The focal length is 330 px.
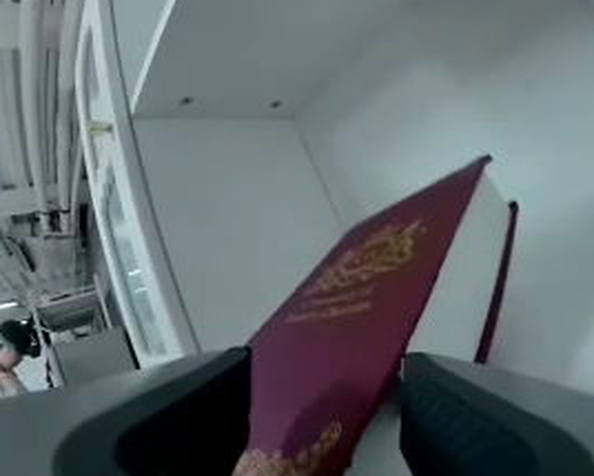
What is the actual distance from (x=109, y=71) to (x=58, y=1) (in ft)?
3.721

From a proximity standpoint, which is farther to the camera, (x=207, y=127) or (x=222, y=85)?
(x=207, y=127)

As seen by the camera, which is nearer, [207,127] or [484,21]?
[484,21]

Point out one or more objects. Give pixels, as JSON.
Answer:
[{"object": "book", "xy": [362, 311]}]

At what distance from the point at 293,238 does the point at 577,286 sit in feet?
1.027

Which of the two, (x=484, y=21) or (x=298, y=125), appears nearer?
(x=484, y=21)

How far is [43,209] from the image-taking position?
2219 millimetres

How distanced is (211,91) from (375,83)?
0.631 ft

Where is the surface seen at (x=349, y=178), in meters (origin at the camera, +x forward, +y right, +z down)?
(0.432, 0.068, -0.079)

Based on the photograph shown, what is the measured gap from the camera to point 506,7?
231mm

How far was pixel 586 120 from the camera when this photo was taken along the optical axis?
0.701 feet

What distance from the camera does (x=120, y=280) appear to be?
504 millimetres

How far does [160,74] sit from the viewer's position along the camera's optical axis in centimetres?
29.5

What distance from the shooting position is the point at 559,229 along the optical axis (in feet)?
0.840

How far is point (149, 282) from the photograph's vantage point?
1.067 feet

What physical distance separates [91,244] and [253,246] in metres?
3.335

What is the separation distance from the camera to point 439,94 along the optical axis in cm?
30.9

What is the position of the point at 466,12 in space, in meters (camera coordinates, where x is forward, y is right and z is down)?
(0.260, 0.165, -0.221)
